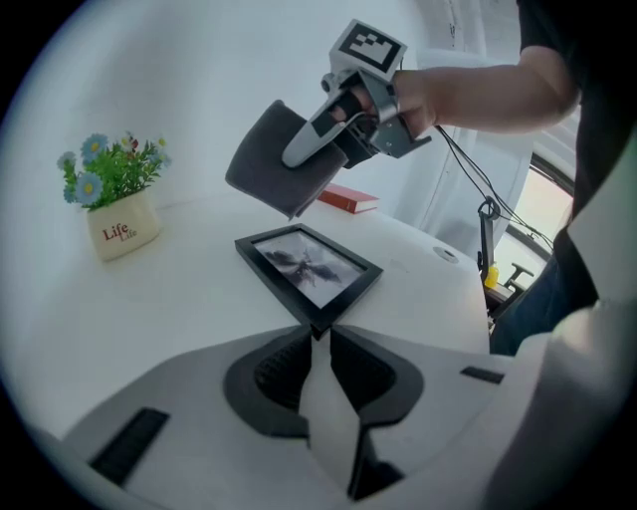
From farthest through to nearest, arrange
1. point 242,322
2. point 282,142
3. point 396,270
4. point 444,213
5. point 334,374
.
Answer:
1. point 444,213
2. point 396,270
3. point 282,142
4. point 242,322
5. point 334,374

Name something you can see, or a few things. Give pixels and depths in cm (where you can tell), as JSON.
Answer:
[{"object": "white desk", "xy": [179, 298]}, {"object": "potted posy", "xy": [117, 204]}, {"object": "red book", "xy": [348, 198], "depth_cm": 39.3}]

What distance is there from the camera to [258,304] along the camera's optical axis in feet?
0.413

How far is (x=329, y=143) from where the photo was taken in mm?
158

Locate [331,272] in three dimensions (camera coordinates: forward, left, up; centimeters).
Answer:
(16.8, -1.4, -2.1)

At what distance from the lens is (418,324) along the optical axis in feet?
0.437

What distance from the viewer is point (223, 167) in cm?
33.7

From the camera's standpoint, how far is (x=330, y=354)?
9.8 cm

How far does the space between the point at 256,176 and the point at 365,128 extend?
0.478 feet

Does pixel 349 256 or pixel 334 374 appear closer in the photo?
pixel 334 374

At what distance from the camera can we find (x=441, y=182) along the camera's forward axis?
106.1 centimetres

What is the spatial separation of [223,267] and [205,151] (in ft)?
1.164

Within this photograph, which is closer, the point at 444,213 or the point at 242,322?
the point at 242,322

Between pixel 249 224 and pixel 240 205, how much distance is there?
117 mm

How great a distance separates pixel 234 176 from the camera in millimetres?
163

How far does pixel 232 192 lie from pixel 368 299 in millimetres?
457

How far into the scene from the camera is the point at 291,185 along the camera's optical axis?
178mm

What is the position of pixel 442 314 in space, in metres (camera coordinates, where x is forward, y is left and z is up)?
(0.147, -0.150, -0.074)
